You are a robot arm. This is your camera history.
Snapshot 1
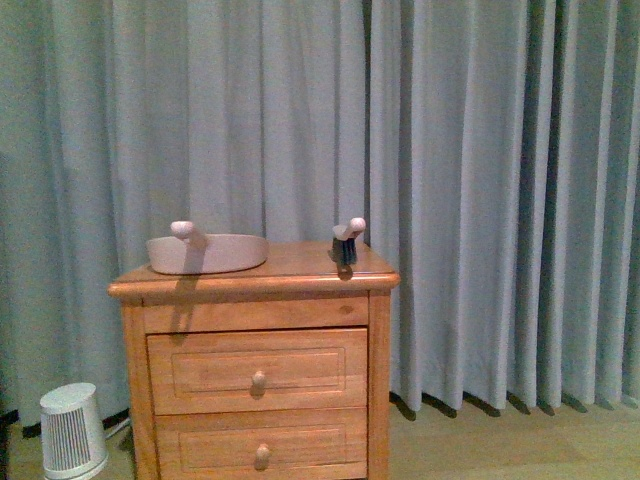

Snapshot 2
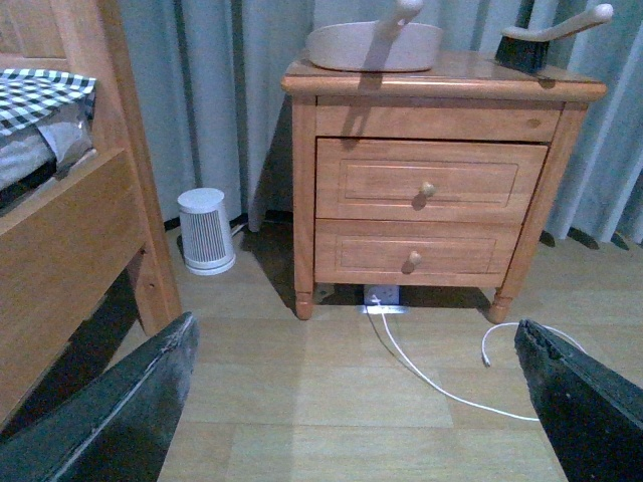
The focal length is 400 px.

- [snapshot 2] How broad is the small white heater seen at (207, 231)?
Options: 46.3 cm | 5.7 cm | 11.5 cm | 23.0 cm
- 11.5 cm
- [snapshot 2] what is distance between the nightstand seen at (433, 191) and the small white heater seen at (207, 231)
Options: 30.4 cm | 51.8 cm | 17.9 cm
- 51.8 cm
